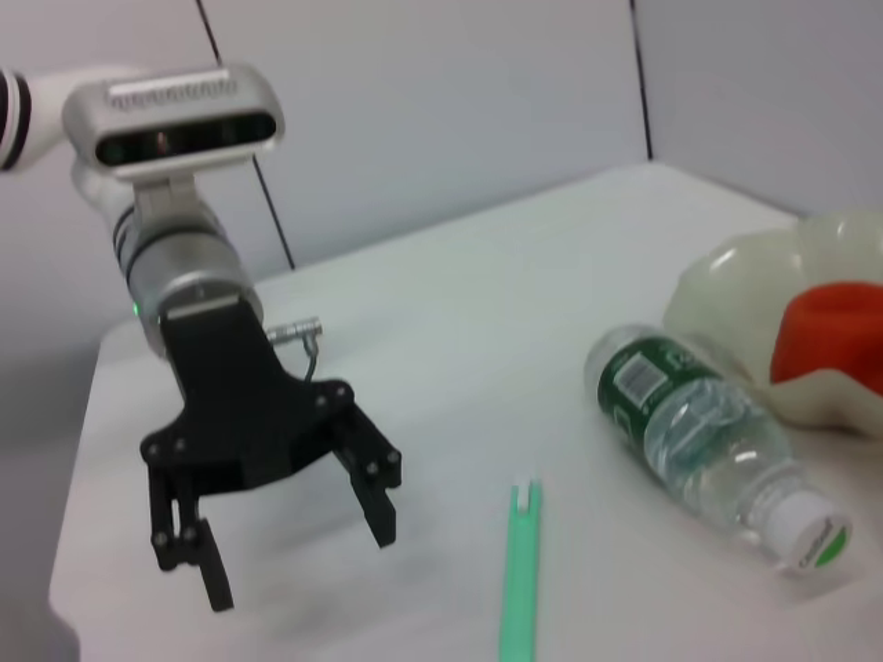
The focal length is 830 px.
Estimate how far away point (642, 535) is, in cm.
41.6
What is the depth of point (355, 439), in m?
0.351
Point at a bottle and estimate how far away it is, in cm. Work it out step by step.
Pixel: (719, 451)
Edges: (674, 497), (757, 405)
Size in the image = √((757 - 674)² + (497 - 405)²) = 124 px
Physical size ≈ 6.3 cm
Depth = focal length × physical size / size in the image = 830 × 6.3 / 124 = 42.2 cm
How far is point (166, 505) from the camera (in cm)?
33.4
